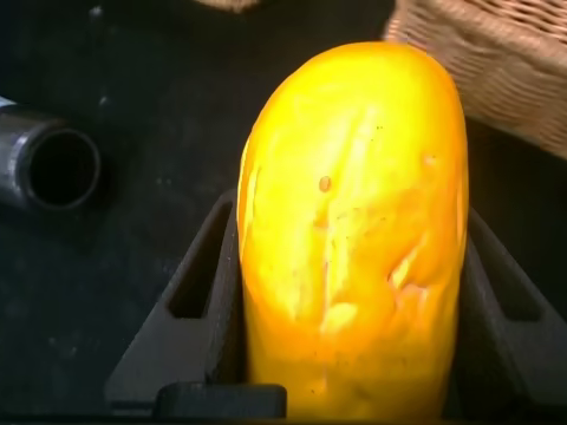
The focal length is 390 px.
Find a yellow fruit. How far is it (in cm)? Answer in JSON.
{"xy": [353, 207], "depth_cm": 8.4}
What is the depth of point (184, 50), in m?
0.211
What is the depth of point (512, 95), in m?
0.172
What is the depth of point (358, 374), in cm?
8.2
